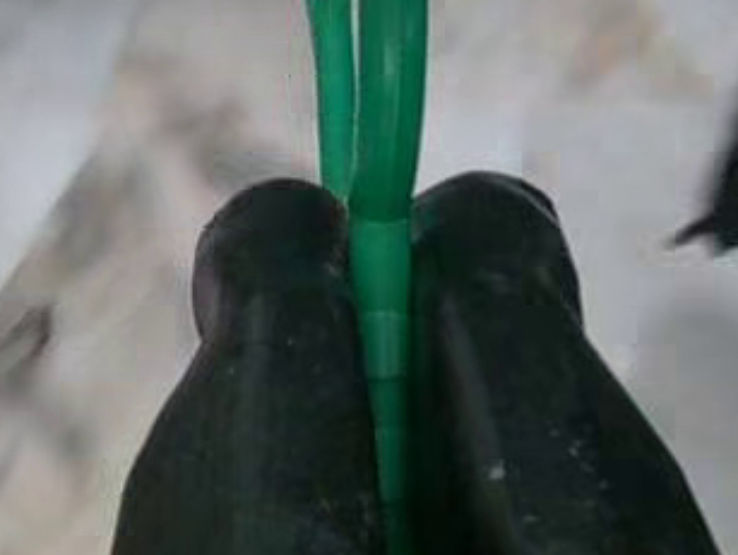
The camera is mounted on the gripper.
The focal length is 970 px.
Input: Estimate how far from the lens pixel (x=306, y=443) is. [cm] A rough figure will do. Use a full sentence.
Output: From the lens, pixel (x=306, y=443) is about 6 cm away.
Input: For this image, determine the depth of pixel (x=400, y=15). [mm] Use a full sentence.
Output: Relative to the camera, pixel (x=400, y=15) sits at a depth of 83 mm.
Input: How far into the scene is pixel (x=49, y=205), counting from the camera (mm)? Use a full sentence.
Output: From where the picture was taken, pixel (x=49, y=205) is about 902 mm away.
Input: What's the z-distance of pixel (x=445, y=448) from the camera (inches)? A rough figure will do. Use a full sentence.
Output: The depth of pixel (x=445, y=448) is 3 in.
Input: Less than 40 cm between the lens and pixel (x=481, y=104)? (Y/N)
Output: N
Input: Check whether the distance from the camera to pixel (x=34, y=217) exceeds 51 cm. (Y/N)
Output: Y
